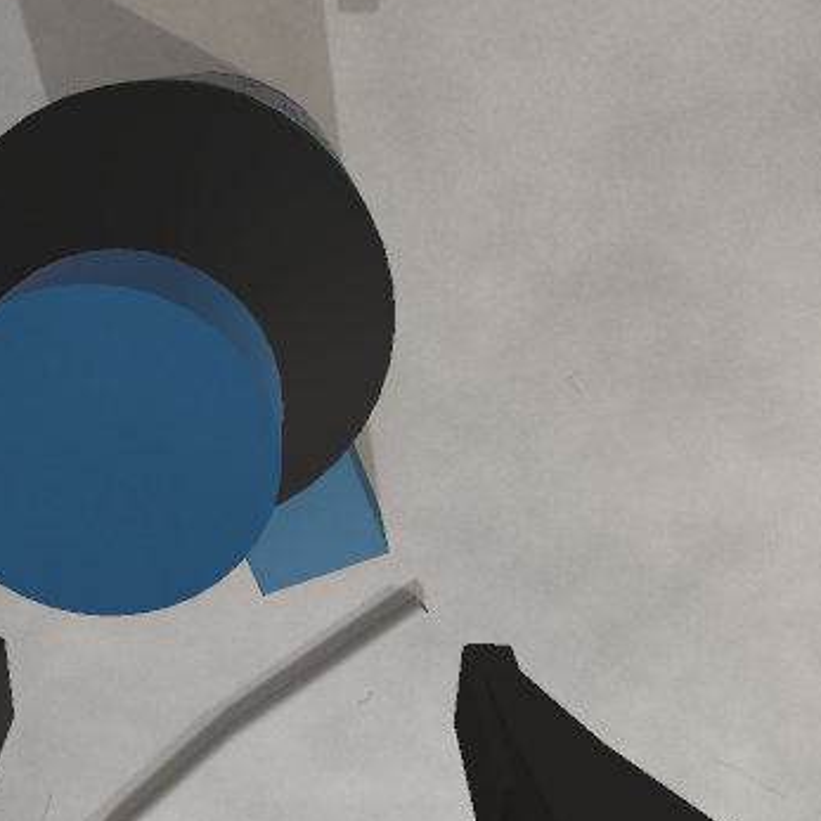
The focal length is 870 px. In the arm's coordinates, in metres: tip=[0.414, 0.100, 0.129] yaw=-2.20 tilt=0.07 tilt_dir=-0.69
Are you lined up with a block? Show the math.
Block: at (320, 528)
Where the gripper would land: (249, 485)
Gap right in the picture ≈ 0.016 m
Gap up in the picture ≈ -0.010 m
Picture right, in the arm's axes = (cos(yaw), sin(yaw)) = (cos(-2.20), sin(-2.20)) = (-0.589, -0.808)
Picture up, in the arm's axes = (-sin(yaw), cos(yaw)) = (0.808, -0.589)
Move = gap right · picture right + gap up · picture up = 0.016 · (-0.589, -0.808) + (-0.010) · (0.808, -0.589) = (-0.018, -0.007) m
New position = tip + move = (0.414, 0.100) + (-0.018, -0.007) = (0.396, 0.093) m
Distance to move = √((-0.018)² + (-0.007)²) = 0.019 m
Lined up (within 0.02 m)? 0.019 < 0.02, so yes
